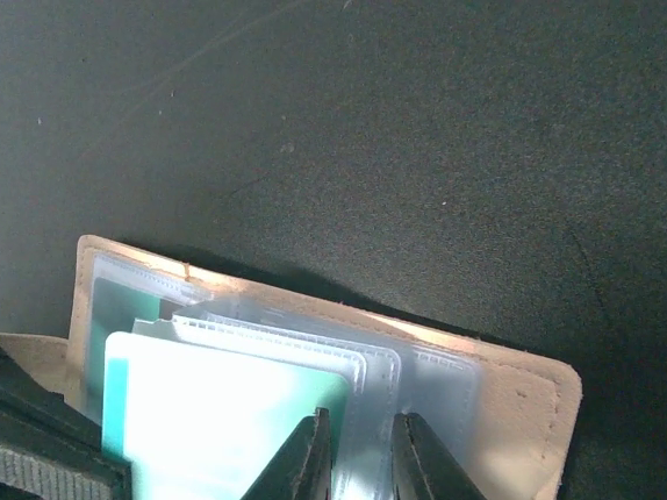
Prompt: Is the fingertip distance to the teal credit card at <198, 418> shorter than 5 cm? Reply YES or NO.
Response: YES

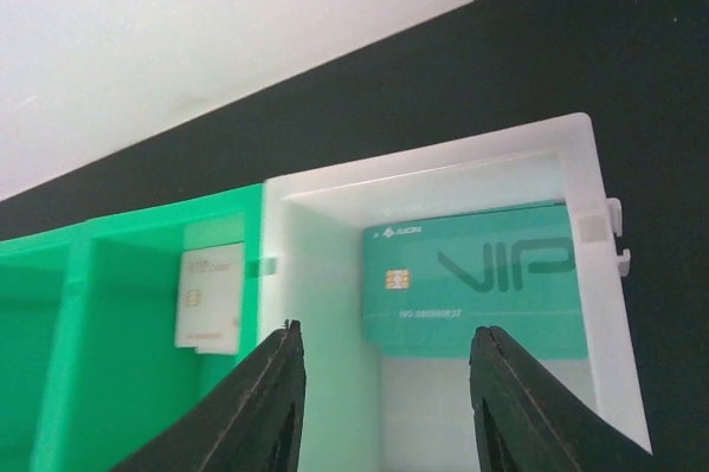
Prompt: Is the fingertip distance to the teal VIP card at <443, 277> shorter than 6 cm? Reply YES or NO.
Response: NO

